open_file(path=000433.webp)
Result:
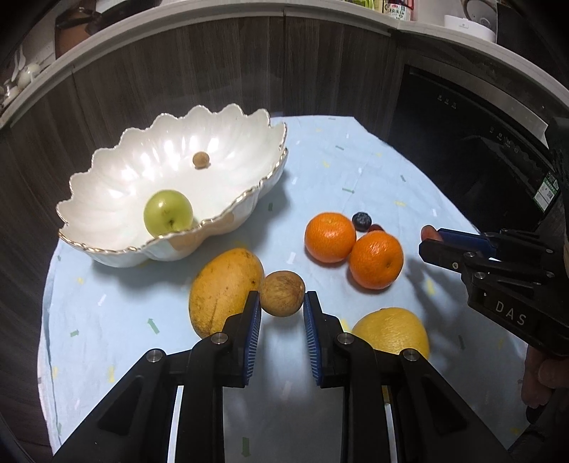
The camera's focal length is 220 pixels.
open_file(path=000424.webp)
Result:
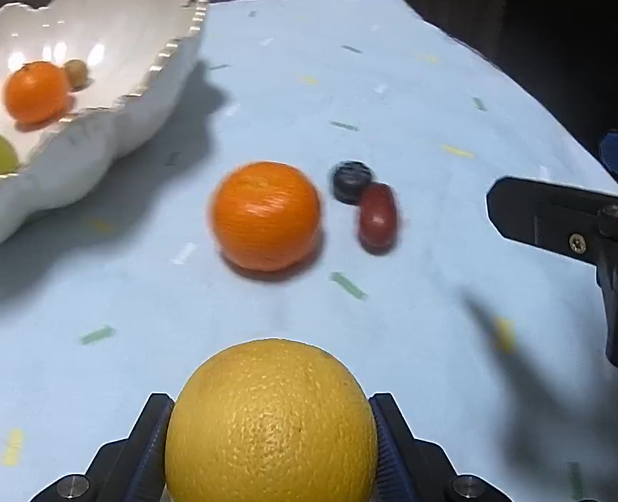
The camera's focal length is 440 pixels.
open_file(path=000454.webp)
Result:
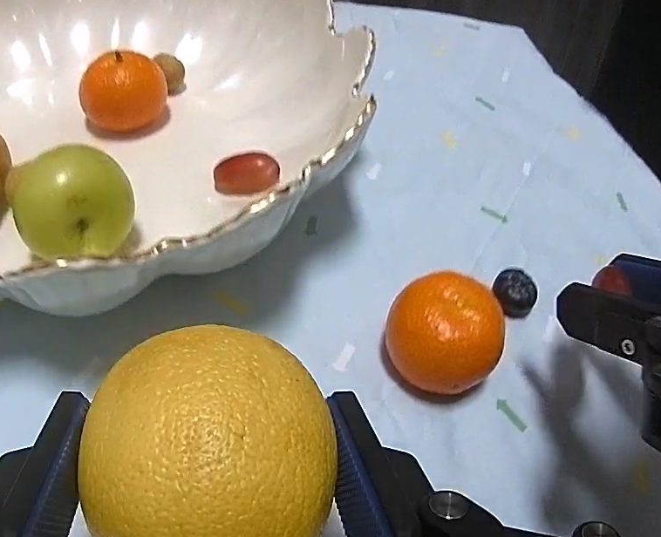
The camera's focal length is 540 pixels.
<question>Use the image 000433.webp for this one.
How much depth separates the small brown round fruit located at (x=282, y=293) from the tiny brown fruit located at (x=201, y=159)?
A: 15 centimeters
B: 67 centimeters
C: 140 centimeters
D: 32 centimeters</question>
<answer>A</answer>
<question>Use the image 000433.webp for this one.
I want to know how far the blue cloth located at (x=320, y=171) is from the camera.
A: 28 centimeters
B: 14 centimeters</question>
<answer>A</answer>
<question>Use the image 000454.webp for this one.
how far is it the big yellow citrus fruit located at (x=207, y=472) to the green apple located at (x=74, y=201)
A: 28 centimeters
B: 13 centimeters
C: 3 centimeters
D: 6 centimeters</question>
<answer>B</answer>
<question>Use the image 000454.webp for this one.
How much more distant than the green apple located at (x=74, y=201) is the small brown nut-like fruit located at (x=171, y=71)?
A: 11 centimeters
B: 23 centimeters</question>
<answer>A</answer>
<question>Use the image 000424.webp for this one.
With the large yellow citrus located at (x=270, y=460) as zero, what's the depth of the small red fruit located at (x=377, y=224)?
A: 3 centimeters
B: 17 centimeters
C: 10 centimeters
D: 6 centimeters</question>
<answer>C</answer>
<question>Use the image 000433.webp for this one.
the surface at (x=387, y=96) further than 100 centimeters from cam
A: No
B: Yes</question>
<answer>A</answer>
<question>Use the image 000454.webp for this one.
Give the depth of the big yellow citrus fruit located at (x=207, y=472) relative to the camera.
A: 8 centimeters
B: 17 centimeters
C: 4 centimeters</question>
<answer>A</answer>
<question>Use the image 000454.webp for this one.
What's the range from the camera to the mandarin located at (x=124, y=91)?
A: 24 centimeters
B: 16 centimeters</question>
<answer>A</answer>
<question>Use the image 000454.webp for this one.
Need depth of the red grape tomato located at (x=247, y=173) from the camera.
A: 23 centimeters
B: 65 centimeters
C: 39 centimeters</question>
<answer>A</answer>
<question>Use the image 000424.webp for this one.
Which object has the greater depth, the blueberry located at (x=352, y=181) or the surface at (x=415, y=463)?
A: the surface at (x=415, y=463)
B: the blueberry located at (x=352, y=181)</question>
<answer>B</answer>
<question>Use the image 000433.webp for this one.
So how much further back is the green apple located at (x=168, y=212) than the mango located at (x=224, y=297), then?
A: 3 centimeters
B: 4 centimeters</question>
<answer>A</answer>
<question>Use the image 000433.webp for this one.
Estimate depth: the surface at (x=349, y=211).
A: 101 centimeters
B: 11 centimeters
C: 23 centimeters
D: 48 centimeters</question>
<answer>C</answer>
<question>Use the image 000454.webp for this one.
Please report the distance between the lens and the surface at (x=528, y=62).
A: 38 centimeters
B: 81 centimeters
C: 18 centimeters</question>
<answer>A</answer>
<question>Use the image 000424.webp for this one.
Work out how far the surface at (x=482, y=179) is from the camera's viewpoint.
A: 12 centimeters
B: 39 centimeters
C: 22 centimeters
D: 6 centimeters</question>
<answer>C</answer>
